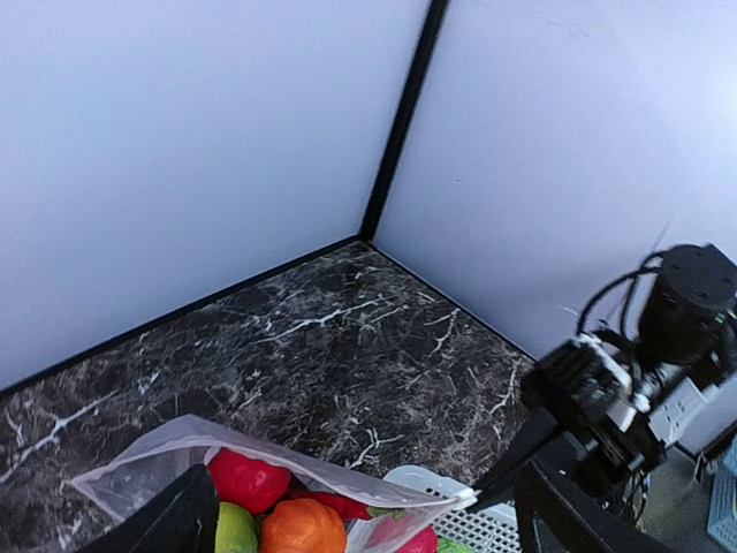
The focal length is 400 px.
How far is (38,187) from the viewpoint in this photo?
1.170ft

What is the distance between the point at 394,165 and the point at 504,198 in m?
0.278

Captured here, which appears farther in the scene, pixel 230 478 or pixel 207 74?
pixel 207 74

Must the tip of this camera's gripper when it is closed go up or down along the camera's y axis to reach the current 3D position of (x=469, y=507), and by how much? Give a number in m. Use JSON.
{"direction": "down", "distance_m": 0.087}

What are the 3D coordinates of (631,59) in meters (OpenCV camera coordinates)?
(0.485, -0.389, 0.510)

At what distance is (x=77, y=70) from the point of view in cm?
32.3

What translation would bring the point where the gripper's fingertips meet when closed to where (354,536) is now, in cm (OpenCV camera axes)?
(-0.7, 17.5, 20.8)

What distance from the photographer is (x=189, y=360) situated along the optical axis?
0.564 metres

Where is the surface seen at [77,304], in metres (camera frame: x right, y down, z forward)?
(-0.414, 0.039, 0.480)

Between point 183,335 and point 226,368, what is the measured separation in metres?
0.096

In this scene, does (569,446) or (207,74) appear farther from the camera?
(207,74)

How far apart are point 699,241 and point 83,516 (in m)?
1.038

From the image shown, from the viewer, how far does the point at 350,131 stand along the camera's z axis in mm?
764

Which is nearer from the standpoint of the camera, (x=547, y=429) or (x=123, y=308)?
(x=547, y=429)

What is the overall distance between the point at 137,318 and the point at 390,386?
1.439ft

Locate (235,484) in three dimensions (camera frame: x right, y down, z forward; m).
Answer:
(-0.107, 0.179, 0.300)

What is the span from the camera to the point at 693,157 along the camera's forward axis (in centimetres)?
50.0

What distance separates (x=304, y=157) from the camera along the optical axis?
2.316 ft

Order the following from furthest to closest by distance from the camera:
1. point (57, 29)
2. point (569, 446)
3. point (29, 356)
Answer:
point (29, 356)
point (57, 29)
point (569, 446)

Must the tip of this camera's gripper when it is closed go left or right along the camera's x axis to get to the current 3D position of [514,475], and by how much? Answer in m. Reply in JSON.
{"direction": "right", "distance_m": 0.091}

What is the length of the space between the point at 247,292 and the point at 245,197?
7.00 inches

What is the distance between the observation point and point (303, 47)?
0.553 m

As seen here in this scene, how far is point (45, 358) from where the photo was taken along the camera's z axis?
0.465m

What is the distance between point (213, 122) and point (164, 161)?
9.2cm

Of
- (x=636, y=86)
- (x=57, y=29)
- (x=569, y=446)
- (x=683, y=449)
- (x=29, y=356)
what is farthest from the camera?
(x=683, y=449)

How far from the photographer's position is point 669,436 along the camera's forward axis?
0.430 metres

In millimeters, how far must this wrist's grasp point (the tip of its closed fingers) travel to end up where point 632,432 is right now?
221
